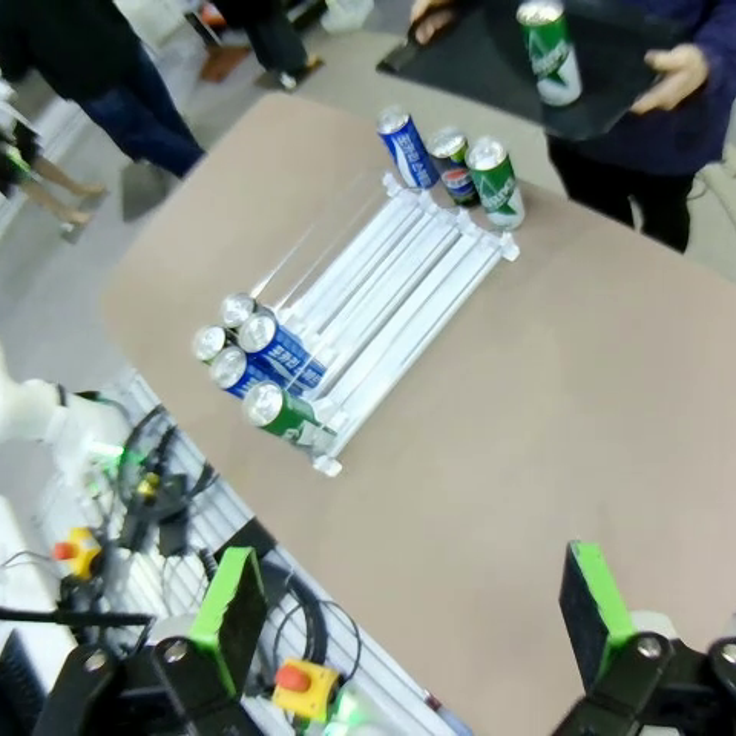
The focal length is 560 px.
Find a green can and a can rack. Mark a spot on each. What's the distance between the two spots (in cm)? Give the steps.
Green can: at (489, 161), depth: about 62.3 cm
Can rack: at (387, 264), depth: about 77.1 cm
Difference in the image plane: about 16.1 cm
Depth difference = 77.1 - 62.3 = 14.8 cm
Distance = sqrt(difference in the image plane^2 + depth difference^2) = sqrt(16.1^2 + 14.8^2) = 21.9 cm
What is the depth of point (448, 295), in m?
0.720
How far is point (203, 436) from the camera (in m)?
0.788
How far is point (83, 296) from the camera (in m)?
2.590
